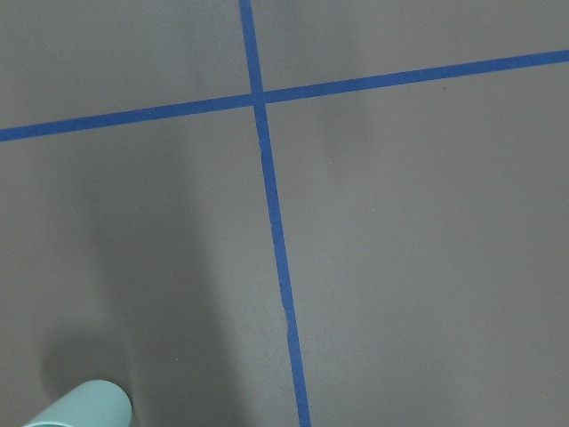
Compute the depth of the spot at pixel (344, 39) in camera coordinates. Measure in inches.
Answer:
13.6 inches
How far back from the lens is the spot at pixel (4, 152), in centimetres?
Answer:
34.5 centimetres
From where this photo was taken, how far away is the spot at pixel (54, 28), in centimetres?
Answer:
33.8 centimetres
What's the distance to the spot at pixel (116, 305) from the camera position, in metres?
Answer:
0.357 metres
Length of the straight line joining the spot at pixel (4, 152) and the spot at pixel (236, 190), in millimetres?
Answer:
197 millimetres
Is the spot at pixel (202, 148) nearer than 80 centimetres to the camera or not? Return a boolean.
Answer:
true
